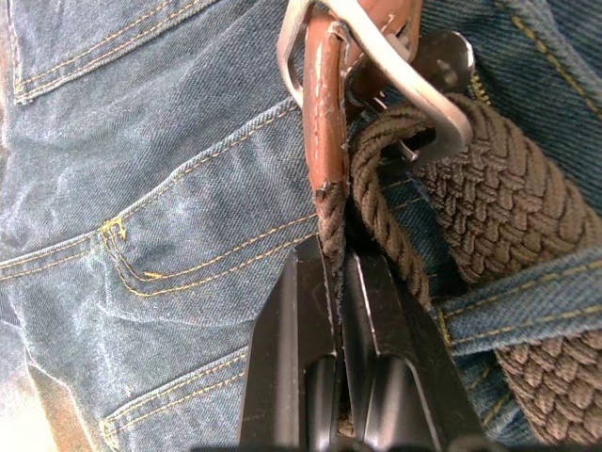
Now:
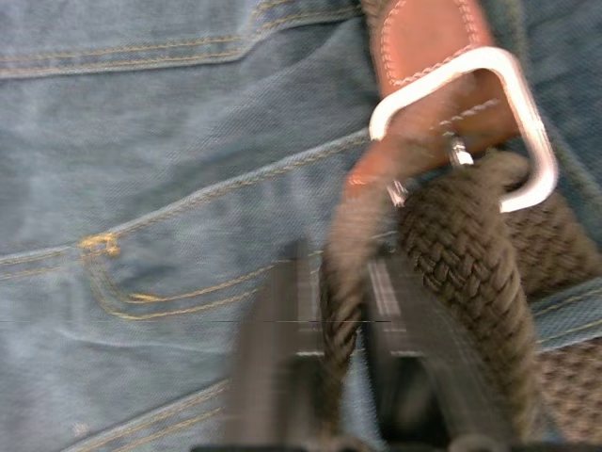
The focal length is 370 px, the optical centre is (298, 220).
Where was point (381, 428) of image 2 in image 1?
on the gripper
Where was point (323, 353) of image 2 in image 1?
on the gripper
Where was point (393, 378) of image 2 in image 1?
on the gripper
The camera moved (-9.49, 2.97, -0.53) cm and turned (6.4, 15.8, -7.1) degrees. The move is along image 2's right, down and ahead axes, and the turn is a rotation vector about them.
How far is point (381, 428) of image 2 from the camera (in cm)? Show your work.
Same point in image 1: it moves with the camera, so can't triangulate
Depth ≈ 6.3 cm
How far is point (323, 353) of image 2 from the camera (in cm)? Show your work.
Same point in image 1: it moves with the camera, so can't triangulate
Depth ≈ 6.0 cm
